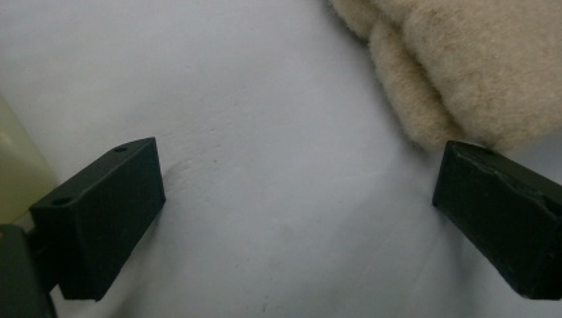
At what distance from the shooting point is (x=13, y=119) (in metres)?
0.102

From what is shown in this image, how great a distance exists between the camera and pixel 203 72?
119mm

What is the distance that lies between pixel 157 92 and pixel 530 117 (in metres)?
0.124

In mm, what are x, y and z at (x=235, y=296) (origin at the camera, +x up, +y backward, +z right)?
(-41, -85, -14)

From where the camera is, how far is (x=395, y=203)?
98 millimetres

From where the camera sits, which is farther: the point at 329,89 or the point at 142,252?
the point at 329,89

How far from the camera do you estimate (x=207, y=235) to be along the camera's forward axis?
9.2 cm

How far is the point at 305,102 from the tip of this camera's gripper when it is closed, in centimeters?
2.5

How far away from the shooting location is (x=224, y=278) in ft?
0.285

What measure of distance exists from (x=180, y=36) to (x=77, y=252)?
0.100 meters

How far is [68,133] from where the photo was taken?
10.6 cm

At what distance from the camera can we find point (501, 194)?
0.209 feet

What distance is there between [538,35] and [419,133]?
4.1cm

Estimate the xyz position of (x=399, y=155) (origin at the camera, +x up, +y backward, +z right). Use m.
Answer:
(0.001, -0.106, 0.044)

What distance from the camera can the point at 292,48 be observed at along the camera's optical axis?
0.412ft

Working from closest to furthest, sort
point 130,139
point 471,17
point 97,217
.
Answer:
point 97,217, point 471,17, point 130,139

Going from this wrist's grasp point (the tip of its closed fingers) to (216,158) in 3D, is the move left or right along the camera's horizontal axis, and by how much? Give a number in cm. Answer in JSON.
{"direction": "left", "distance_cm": 3.3}

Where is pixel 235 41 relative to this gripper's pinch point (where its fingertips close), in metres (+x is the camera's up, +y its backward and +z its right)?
(0.053, -0.014, -0.030)

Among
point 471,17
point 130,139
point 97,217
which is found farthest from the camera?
point 130,139

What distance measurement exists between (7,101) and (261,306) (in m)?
0.122

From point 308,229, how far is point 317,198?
0.037ft

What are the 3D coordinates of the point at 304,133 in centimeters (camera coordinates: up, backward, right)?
(1.0, -10.8, 0.9)

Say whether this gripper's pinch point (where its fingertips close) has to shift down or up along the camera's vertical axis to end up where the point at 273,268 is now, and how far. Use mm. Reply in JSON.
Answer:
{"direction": "down", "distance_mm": 32}

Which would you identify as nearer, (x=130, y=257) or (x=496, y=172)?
(x=496, y=172)

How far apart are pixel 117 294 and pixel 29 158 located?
49mm

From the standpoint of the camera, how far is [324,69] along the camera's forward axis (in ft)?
0.399

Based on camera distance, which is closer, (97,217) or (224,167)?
(97,217)
